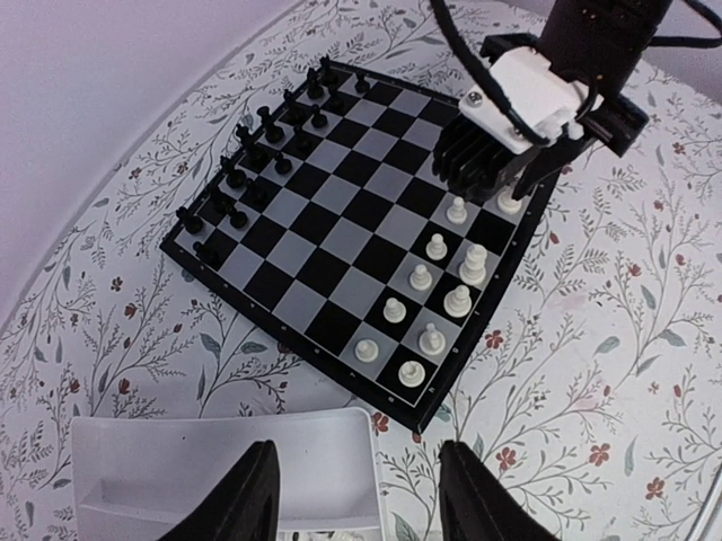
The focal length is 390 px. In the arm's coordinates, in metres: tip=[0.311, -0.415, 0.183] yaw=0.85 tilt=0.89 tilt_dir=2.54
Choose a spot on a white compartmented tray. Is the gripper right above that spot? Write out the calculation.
White compartmented tray: at (143, 473)
Where the gripper would land: (395, 442)
Gap right in the image ≈ -0.212 m
Gap up in the image ≈ -0.045 m
Image right, in the arm's axes = (cos(yaw), sin(yaw)) = (cos(0.85), sin(0.85)) = (0.660, 0.751)
Image up, in the arm's axes = (-sin(yaw), cos(yaw)) = (-0.751, 0.660)
Move = gap right × image right + gap up × image up = -0.212 × (0.660, 0.751) + (-0.045) × (-0.751, 0.660) = (-0.106, -0.189) m
New position = tip + move = (0.311, -0.415) + (-0.106, -0.189) = (0.205, -0.604) m
Distance to move = √((-0.106)² + (-0.189)²) = 0.217 m
Lined up (within 0.02 m)? 0.217 ≥ 0.02, so no
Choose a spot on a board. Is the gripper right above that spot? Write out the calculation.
Board: at (332, 245)
Where the gripper would land: (395, 442)
Gap right in the image ≈ -0.044 m
Gap up in the image ≈ 0.149 m
Image right, in the arm's axes = (cos(yaw), sin(yaw)) = (cos(0.85), sin(0.85)) = (0.660, 0.751)
Image up, in the arm's axes = (-sin(yaw), cos(yaw)) = (-0.751, 0.660)
Move = gap right × image right + gap up × image up = -0.044 × (0.660, 0.751) + 0.149 × (-0.751, 0.660) = (-0.141, 0.065) m
New position = tip + move = (0.311, -0.415) + (-0.141, 0.065) = (0.170, -0.350) m
Distance to move = √((-0.141)² + 0.065²) = 0.155 m
Lined up (within 0.02 m)? 0.155 ≥ 0.02, so no
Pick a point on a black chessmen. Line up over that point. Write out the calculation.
Black chessmen: at (192, 222)
Where the gripper would land: (395, 442)
Gap right in the image ≈ -0.175 m
Gap up in the image ≈ 0.179 m
Image right, in the arm's axes = (cos(yaw), sin(yaw)) = (cos(0.85), sin(0.85)) = (0.660, 0.751)
Image up, in the arm's axes = (-sin(yaw), cos(yaw)) = (-0.751, 0.660)
Move = gap right × image right + gap up × image up = -0.175 × (0.660, 0.751) + 0.179 × (-0.751, 0.660) = (-0.250, -0.013) m
New position = tip + move = (0.311, -0.415) + (-0.250, -0.013) = (0.061, -0.428) m
Distance to move = √((-0.250)² + (-0.013)²) = 0.250 m
Lined up before the move (within 0.02 m)? 0.250 ≥ 0.02, so no
